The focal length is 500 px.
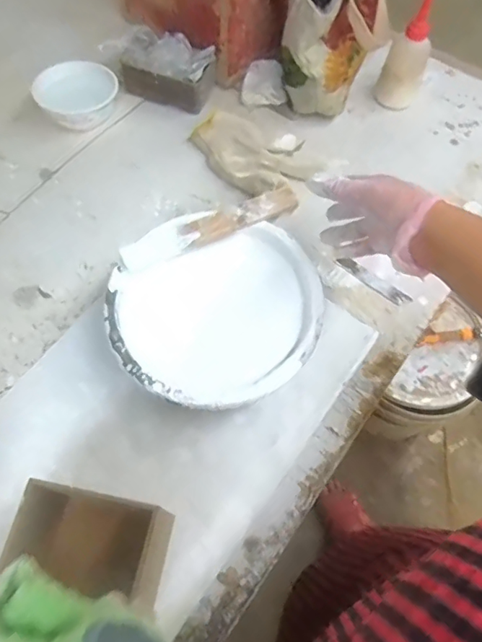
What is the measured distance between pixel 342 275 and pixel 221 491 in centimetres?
30.0

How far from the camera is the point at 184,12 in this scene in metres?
0.736

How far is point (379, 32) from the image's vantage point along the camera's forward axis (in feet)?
2.449

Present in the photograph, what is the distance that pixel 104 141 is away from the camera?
2.335ft

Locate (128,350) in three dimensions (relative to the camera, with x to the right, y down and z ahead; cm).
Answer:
(-11.2, 3.0, 49.7)

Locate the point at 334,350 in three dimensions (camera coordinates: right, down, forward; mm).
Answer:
(109, 34, 583)

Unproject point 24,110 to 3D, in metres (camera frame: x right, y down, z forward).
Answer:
(-0.324, -0.315, 0.751)

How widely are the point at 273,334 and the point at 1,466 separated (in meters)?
0.318

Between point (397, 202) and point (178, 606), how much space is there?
40.1cm

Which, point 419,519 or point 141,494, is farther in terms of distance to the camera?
point 419,519

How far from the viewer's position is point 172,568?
465 millimetres

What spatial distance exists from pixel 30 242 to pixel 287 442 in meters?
0.412

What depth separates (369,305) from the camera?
0.617 meters

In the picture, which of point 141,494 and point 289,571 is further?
point 289,571

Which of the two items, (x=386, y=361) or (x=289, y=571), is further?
(x=289, y=571)

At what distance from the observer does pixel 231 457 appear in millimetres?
529

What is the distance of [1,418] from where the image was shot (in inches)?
21.87

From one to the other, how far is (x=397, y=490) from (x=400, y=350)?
2.433 feet

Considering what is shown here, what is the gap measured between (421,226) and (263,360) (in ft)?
0.661

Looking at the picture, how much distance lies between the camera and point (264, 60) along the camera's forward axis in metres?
0.758

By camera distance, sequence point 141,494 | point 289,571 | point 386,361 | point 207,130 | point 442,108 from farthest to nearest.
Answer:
point 289,571 > point 442,108 > point 207,130 > point 386,361 > point 141,494

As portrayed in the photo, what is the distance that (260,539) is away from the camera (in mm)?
499

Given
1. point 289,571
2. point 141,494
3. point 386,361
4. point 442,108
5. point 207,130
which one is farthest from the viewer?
point 289,571
